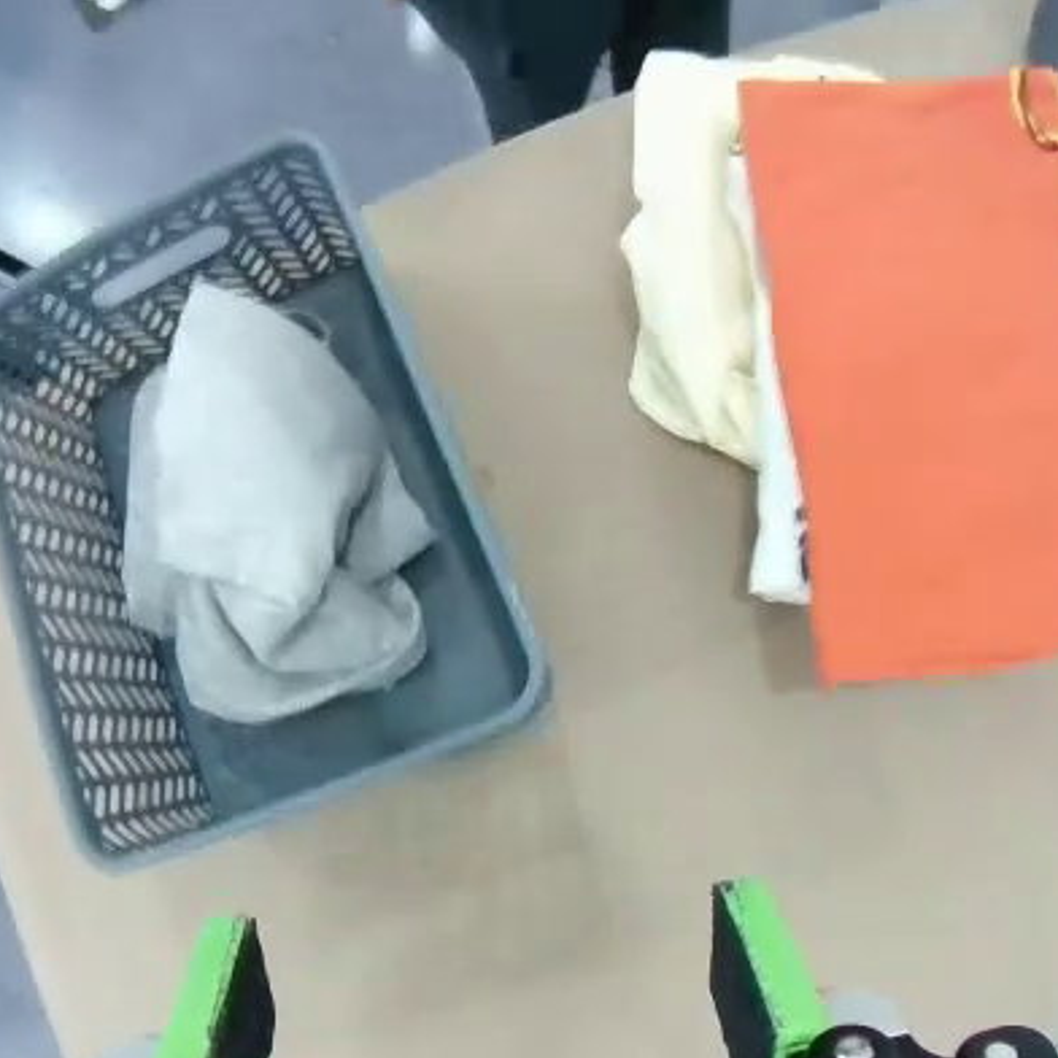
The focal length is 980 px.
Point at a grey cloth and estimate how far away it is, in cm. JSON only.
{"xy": [271, 527], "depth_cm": 42.3}
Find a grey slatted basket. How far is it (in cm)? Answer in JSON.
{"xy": [163, 778], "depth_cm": 49.3}
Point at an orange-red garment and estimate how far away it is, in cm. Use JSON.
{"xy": [948, 333], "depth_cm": 37.0}
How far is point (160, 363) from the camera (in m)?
0.56
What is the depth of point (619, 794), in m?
0.48
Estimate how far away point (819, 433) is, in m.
0.39
